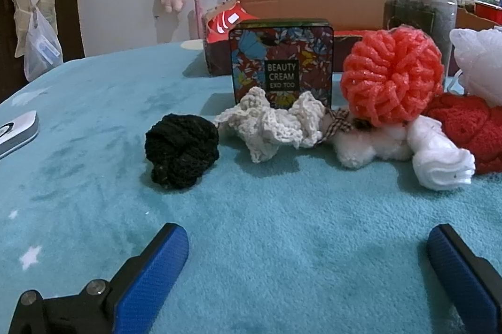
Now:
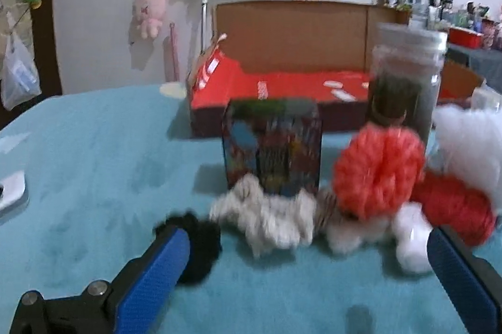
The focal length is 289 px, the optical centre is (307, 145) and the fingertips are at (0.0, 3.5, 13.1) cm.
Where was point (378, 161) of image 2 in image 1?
[389, 57]
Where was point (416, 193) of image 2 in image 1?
[434, 108]
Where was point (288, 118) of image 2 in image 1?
[298, 29]
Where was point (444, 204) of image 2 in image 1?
[466, 118]
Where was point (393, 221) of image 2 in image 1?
[409, 131]
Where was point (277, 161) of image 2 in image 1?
[287, 75]
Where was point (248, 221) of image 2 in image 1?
[250, 123]
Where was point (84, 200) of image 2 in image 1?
[91, 128]
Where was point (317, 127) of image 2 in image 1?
[328, 38]
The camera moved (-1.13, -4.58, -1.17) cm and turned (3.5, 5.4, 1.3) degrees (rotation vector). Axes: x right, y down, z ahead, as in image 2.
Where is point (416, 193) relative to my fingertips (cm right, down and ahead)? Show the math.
Same point in image 1: (434, 108)
Lens distortion: noticeable, but triangulation still works here
Corrected for the turn = (434, 108) rotated by (-3.5, -5.4, -1.3) degrees = (401, 124)
Disparity in y = 124 - 193 = -69 px
Pixels from centre = 124 - 145 = -21 px
Depth = (focal length * move down - pixels from centre * move ahead) / disparity = (289 * (-4.58) - (-21) * (-1.17)) / (-69) = (-1323.62 - 24.57) / (-69) = -1348.19 / (-69) = 19.5 cm
Right of the camera ≈ 7.8 cm
Down from the camera ≈ 3.5 cm
Offset = (right, down, depth) - fingertips = (7.8, 3.5, 19.5) - (0.0, 3.5, 13.1) = (7.8, 0.0, 6.4) cm
Between the fingers? no
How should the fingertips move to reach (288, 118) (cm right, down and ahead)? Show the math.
Same point in image 1: (298, 29)
Lens distortion: too large to triangulate
Estimated depth ≈ 18.6 cm
Right of the camera = (x - centre x) * depth / focal length = (288 - 307) * 18.6 / 289 = -1.2 cm
Down from the camera = (y - centre y) * depth / focal length = (118 - 145) * 18.6 / 289 = -1.7 cm
Offset = (right, down, depth) - fingertips = (-1.2, -1.7, 18.6) - (0.0, 3.5, 13.1) = (-1.2, -5.2, 5.5) cm
Between the fingers? no
